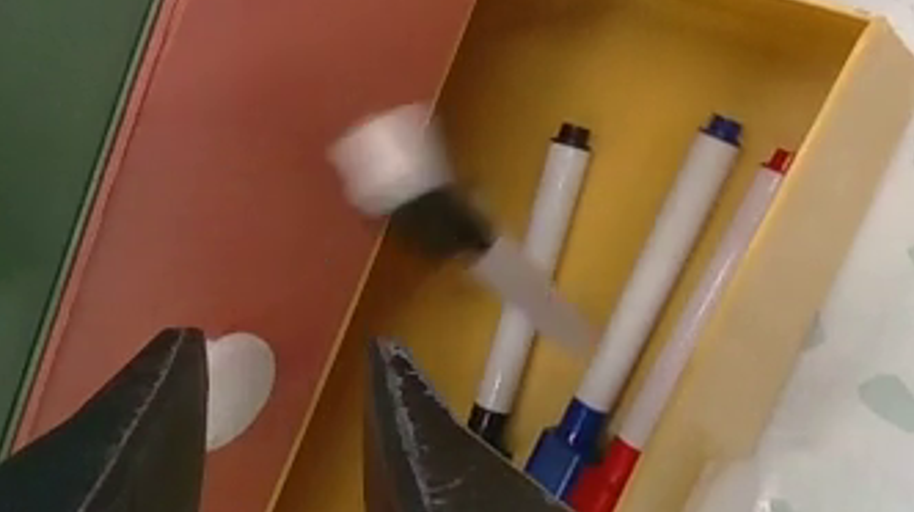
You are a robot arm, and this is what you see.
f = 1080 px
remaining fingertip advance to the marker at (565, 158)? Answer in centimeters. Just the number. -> 9.0
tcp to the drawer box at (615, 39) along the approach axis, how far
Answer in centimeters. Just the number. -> 11.3
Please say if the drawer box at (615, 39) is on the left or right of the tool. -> right
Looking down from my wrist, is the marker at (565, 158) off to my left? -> No
